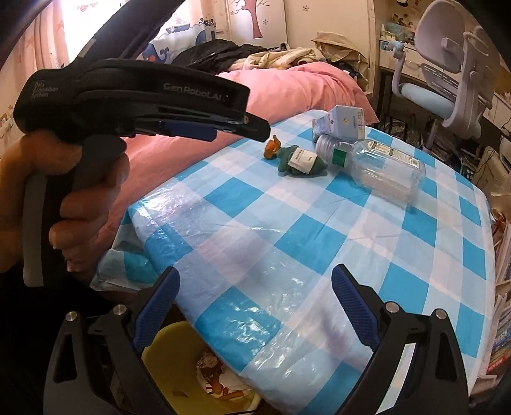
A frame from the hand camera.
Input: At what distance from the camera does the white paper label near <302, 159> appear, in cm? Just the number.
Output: 25.3
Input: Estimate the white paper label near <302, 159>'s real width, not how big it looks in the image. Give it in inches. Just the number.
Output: 1.2
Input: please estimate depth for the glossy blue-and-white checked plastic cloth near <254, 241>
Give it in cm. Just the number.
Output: 19.4
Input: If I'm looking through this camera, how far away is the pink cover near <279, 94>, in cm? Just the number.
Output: 42.8
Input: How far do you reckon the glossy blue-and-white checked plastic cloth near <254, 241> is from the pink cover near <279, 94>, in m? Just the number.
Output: 0.410
